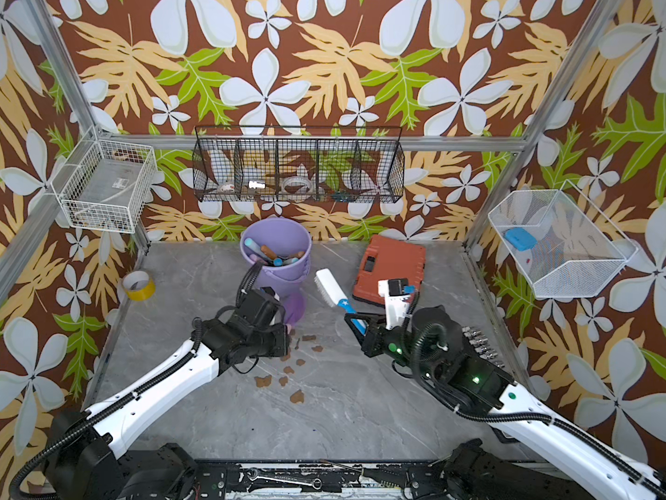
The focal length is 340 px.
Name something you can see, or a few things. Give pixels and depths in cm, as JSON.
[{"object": "blue object in basket", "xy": [520, 238], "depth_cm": 86.8}, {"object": "black wire basket", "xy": [251, 163], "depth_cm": 98.4}, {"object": "yellow tape roll", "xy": [138, 285], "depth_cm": 111.3}, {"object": "steel combination wrench", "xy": [252, 475], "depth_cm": 77.2}]
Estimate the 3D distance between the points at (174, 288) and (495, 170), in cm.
106.5
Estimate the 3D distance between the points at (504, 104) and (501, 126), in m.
0.063
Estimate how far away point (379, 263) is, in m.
1.106
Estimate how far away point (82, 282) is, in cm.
90.9
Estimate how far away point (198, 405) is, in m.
0.867
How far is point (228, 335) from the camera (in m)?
0.556
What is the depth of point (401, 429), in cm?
83.6
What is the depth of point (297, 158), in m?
0.975
